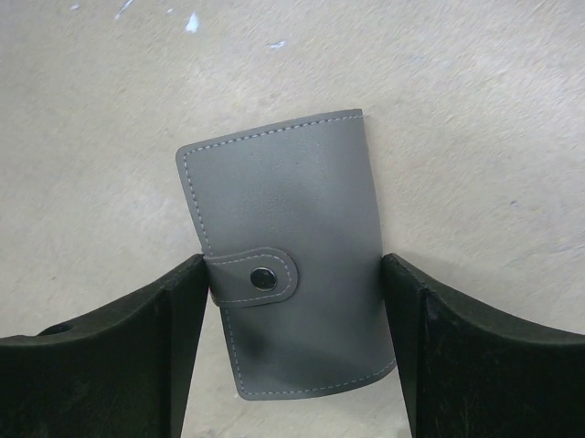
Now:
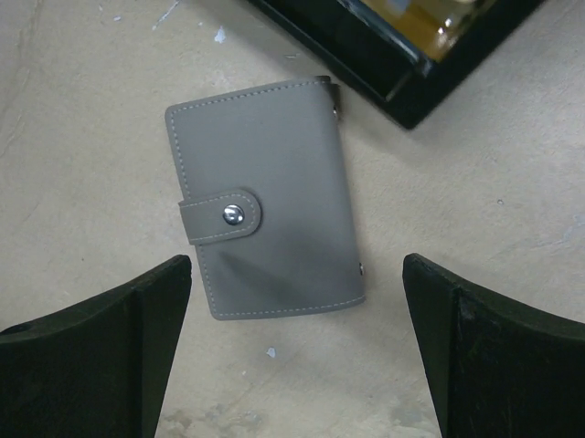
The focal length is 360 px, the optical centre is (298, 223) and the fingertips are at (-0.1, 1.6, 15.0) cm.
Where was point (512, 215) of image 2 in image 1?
[527, 218]
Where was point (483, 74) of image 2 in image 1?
[494, 59]
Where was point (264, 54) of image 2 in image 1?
[243, 43]
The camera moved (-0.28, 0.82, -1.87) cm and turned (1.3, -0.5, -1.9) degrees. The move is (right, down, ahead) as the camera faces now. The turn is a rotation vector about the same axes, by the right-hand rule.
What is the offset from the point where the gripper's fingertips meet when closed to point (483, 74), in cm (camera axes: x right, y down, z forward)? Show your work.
Match in image 1: (494, 59)
Lens distortion: small
Corrected for the turn = (494, 59) rotated by (-1.3, 0.5, 1.9) degrees = (501, 75)
Disparity in x = 501 - 483 = 18 px
Pixels from centre = 501 - 298 = 203 px
Depth = (focal length * move right - pixels from centre * move ahead) / disparity = (360 * (-0.28) - 203 * (-1.87)) / 18 = (-100.8 - (-379.61)) / 18 = 278.81 / 18 = 15.5 cm
Right of the camera: about 8.1 cm
Down from the camera: about -6.5 cm
Offset = (right, down, depth) - fingertips = (8.1, -6.5, 15.5) - (-0.1, 1.6, 15.0) = (8.2, -8.1, 0.5) cm
Between the fingers? no
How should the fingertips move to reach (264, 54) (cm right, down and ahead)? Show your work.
Match in image 1: (243, 43)
Lens distortion: small
Corrected for the turn = (243, 43) rotated by (-1.3, 0.5, 1.9) degrees = (253, 52)
Disparity in x = 253 - 264 = -11 px
Pixels from centre = 253 - 298 = -45 px
Depth = (focal length * move right - pixels from centre * move ahead) / disparity = (360 * (-0.28) - (-45) * (-1.87)) / (-11) = (-100.8 - 84.15) / (-11) = -184.95 / (-11) = 16.8 cm
Right of the camera = (x - centre x) * depth / focal length = (264 - 298) * 16.8 / 360 = -1.6 cm
Down from the camera = (y - centre y) * depth / focal length = (54 - 223) * 16.8 / 360 = -7.9 cm
Offset = (right, down, depth) - fingertips = (-1.6, -7.9, 16.8) - (-0.1, 1.6, 15.0) = (-1.5, -9.5, 1.8) cm
Between the fingers? no
